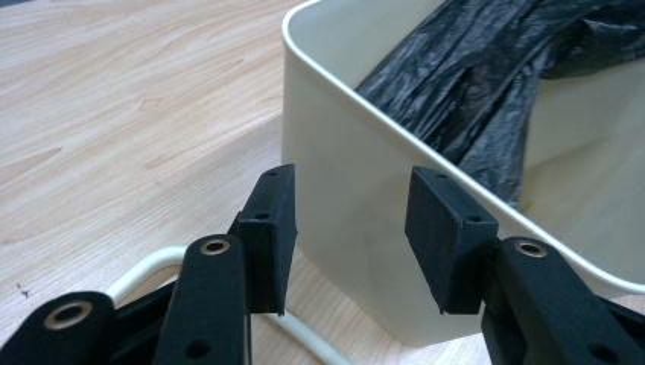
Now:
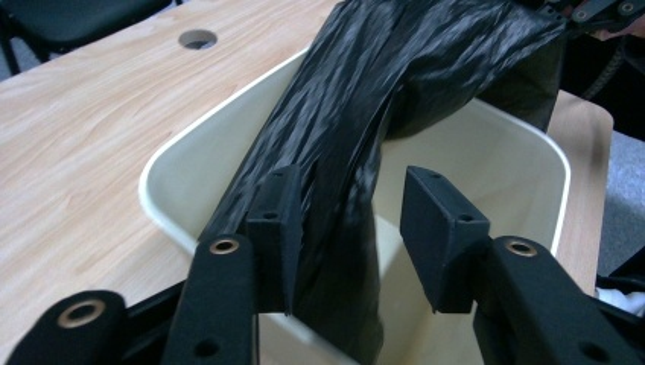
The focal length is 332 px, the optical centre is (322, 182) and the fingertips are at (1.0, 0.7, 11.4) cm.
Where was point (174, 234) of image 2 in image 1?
[325, 74]
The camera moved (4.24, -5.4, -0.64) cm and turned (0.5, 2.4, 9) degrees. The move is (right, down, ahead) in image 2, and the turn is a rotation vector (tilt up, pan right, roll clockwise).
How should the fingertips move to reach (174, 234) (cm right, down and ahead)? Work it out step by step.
Match in image 1: (325, 74)
Lens distortion: small
With the camera's turn undone = (325, 74) rotated by (-0.5, -2.4, -9) degrees = (294, 79)
Disparity in y = 79 − 234 = -155 px
Pixels from centre = 79 − 182 = -103 px
Depth = (focal length × move down − pixels from centre × move ahead) / disparity = (332 × (-5.4) − (-103) × (-0.64)) / (-155) = (-1792.8 − 65.92) / (-155) = -1858.72 / (-155) = 12.0 cm
Right of the camera = (x − centre x) × depth / focal length = (174 − 322) × 12.0 / 332 = -5.3 cm
Down from the camera = (y − centre y) × depth / focal length = (234 − 182) × 12.0 / 332 = 1.9 cm
Offset = (right, down, depth) − fingertips = (-5.3, 1.9, 12.0) − (1.0, 0.7, 11.4) = (-6.3, 1.2, 0.6) cm
If I closed now, would that point be between the fingertips? no
